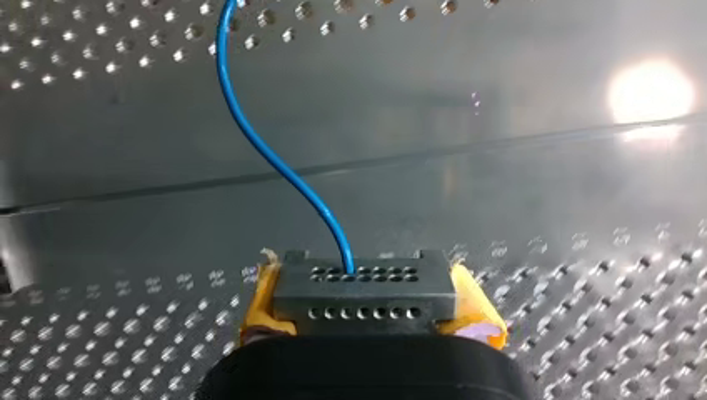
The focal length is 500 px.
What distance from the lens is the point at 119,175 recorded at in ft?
0.935

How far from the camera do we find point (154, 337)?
12.00 inches

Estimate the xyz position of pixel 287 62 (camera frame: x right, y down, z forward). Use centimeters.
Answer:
(-3.5, -7.8, 25.8)

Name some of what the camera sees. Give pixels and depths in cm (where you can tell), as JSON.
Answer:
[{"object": "blue cable", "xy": [249, 125]}, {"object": "grey connector", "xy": [366, 289], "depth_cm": 11.1}]

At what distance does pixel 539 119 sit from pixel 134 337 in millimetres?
262

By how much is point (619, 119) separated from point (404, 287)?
18.5 centimetres

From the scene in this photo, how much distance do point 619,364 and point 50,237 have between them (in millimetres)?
330

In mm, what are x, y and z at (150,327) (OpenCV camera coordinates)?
(-123, 68, 304)

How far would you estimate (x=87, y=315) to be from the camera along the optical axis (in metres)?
0.308

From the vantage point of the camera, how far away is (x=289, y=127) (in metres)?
0.265

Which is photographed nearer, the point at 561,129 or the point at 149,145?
the point at 561,129

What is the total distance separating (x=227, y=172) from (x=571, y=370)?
216 millimetres

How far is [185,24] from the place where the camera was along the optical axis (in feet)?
0.855

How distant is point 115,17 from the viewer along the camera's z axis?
0.265 meters

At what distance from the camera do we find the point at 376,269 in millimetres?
119

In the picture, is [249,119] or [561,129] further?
[249,119]

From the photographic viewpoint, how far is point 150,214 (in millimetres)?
287

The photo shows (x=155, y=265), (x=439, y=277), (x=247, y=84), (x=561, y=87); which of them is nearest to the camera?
(x=439, y=277)
